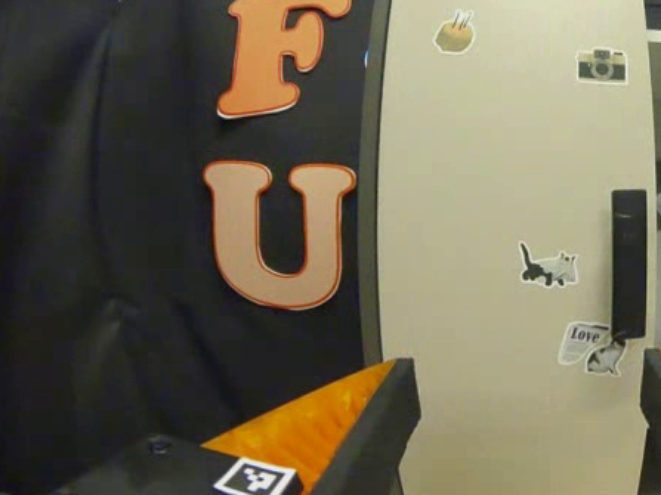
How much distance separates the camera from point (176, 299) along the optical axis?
103.9 centimetres

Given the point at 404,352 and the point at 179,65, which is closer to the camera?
the point at 404,352

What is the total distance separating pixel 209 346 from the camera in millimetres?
1058

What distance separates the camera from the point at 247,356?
1038mm

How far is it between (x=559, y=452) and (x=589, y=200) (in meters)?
0.304

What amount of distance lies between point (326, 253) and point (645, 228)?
26.12 inches

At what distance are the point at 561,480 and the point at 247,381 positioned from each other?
0.764 m

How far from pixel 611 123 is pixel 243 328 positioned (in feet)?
2.866

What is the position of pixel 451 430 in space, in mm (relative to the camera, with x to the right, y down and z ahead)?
(102, 217, 447)

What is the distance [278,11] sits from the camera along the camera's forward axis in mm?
916

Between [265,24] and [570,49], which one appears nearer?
[570,49]

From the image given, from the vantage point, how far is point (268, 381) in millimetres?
1040

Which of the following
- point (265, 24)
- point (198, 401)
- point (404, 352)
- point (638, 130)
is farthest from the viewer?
point (198, 401)

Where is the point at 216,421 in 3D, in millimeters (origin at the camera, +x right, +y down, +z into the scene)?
(-320, 487, 1087)

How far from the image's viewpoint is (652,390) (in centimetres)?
11.9

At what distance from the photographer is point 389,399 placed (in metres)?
0.138

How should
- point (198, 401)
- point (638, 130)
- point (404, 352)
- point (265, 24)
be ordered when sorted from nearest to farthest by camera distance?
point (638, 130)
point (404, 352)
point (265, 24)
point (198, 401)

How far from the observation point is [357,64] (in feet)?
2.854

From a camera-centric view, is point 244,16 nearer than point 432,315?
No

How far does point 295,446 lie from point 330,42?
930mm

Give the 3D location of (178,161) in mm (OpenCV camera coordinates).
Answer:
(-347, -186, 1003)

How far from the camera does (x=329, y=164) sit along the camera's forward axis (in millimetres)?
902

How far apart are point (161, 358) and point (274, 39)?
835 millimetres
